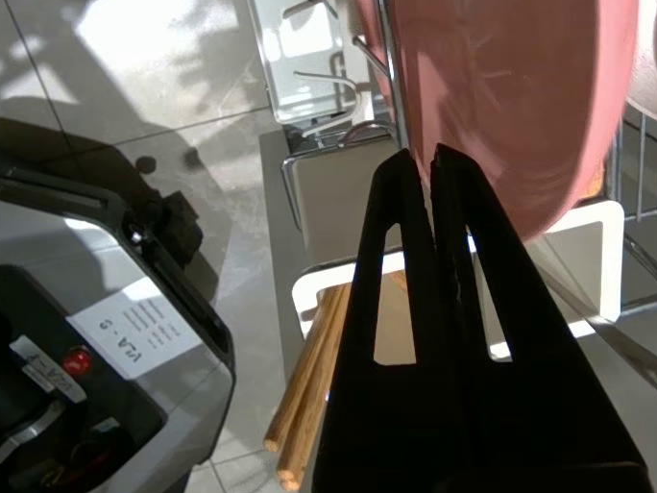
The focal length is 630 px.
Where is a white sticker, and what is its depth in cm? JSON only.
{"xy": [132, 324], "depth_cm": 64.7}
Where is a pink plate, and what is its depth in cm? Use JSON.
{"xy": [546, 42], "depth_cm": 16.6}
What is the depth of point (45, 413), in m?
0.744
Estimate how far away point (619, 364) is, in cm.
30.9
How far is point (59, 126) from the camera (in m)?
0.793
